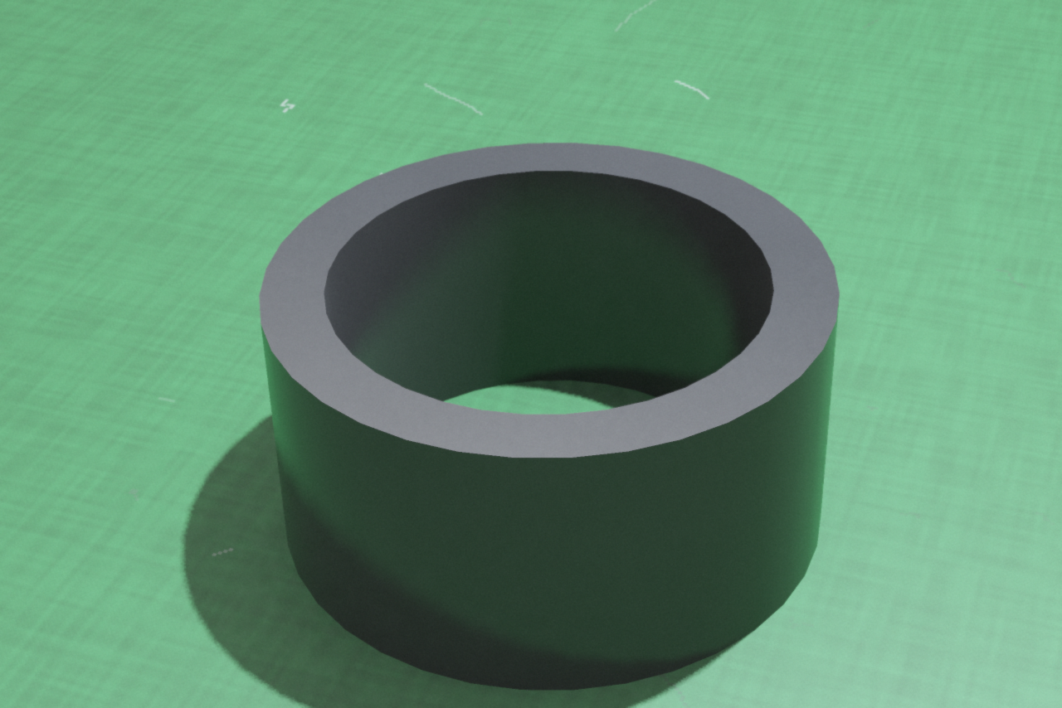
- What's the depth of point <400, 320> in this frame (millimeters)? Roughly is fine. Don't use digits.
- Three hundred sixty millimetres
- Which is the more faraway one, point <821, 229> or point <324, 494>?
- Point <821, 229>
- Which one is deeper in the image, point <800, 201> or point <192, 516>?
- Point <800, 201>
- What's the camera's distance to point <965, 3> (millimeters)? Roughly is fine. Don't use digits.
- Five hundred twenty-five millimetres
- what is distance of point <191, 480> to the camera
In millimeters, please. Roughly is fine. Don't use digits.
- Three hundred sixty millimetres
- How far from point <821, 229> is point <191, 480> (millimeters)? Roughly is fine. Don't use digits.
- One hundred fifty-five millimetres
